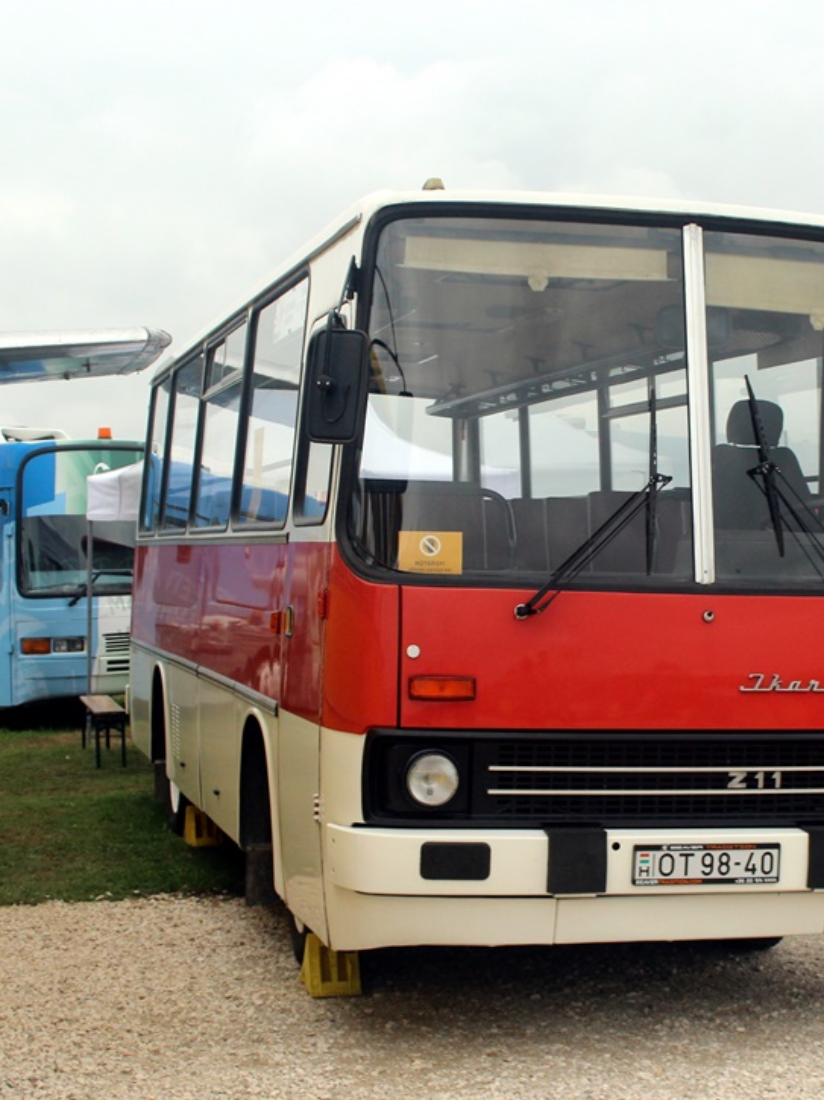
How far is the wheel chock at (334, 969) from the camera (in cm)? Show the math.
Edge pixels: (314, 934), (314, 997)
Real span ≈ 24.7 cm
Apparent span = 997 - 934 = 63 px
Focal length ≈ 1760 px
Depth = focal length * real span / apparent span = 1760 * 24.7 / 63 = 690.0 cm
